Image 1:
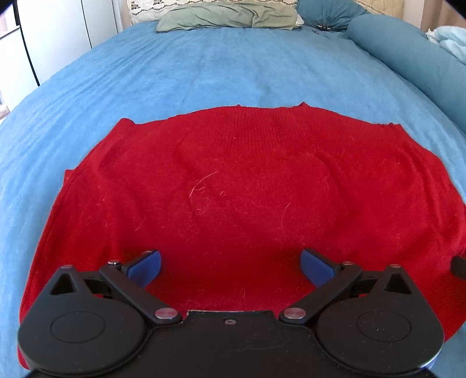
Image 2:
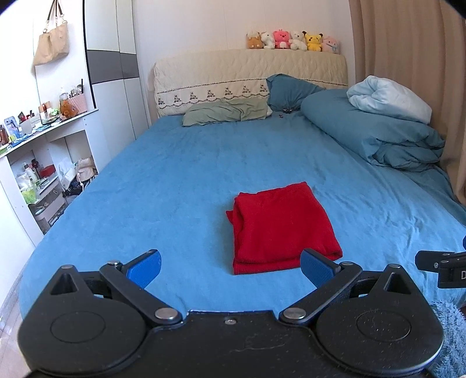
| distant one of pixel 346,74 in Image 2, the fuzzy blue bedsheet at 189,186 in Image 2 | pixel 346,74 in Image 2 |
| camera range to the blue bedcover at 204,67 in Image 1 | 0.348 m |
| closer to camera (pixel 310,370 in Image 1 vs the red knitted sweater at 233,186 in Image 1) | pixel 310,370 in Image 1 |
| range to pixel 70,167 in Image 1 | 0.195 m |
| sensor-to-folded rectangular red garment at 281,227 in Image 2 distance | 0.472 m |
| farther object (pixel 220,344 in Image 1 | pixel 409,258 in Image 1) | pixel 409,258 in Image 1 |
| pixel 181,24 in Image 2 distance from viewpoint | 1.542 m |
